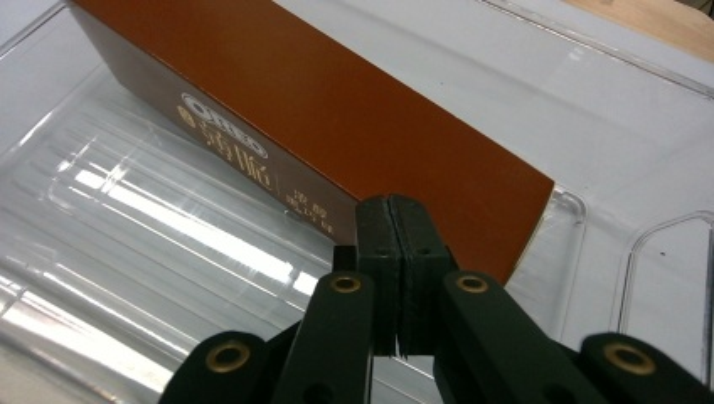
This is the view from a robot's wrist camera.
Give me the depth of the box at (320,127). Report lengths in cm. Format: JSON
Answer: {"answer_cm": 9.9}
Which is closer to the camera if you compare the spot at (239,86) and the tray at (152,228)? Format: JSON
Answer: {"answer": "spot at (239,86)"}
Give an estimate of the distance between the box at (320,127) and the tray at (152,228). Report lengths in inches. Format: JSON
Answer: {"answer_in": 4.0}
